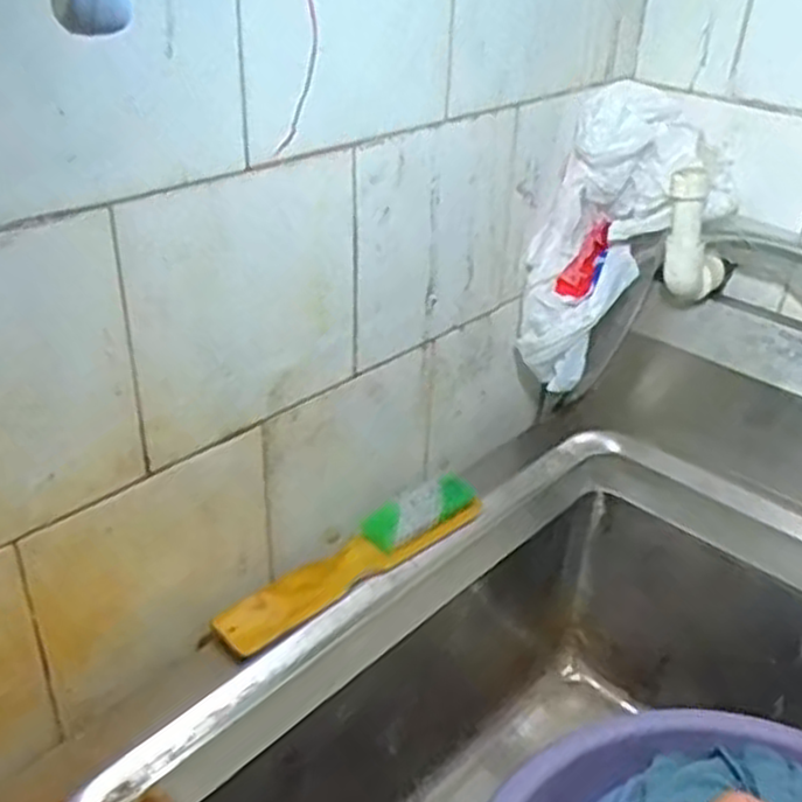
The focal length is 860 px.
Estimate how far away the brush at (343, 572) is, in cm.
56.0
